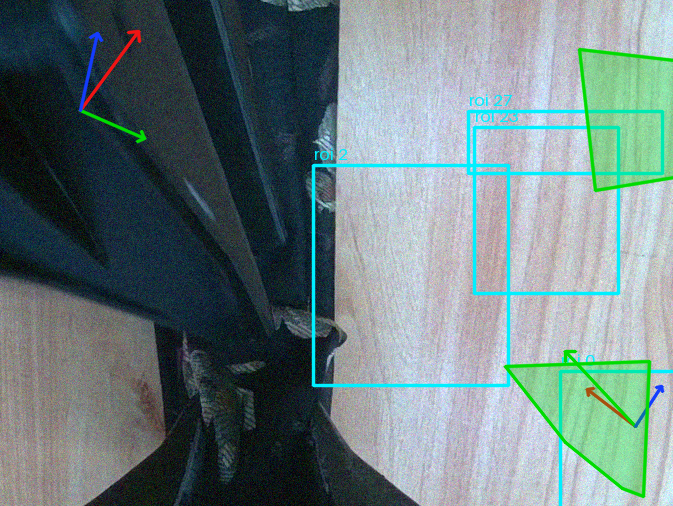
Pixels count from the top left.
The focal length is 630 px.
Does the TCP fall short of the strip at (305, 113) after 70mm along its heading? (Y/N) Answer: N.
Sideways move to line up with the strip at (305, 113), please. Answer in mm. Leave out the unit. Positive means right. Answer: 10
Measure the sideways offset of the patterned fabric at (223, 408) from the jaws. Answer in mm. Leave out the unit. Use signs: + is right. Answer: -8
